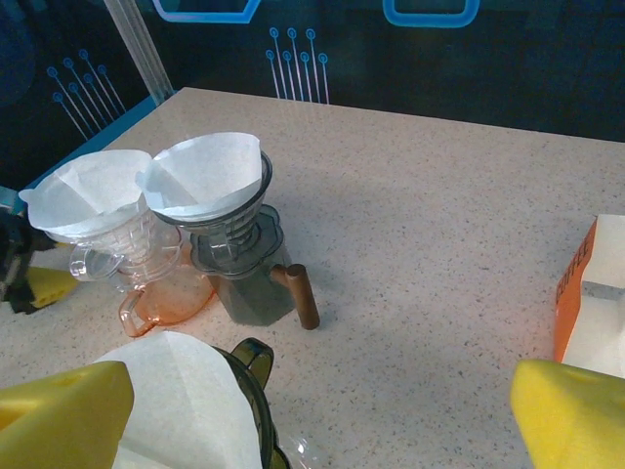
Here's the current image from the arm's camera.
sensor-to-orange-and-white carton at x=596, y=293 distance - 38.5 centimetres
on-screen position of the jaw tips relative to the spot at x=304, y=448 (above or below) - Above
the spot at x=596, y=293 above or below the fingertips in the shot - Above
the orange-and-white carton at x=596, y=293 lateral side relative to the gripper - Right
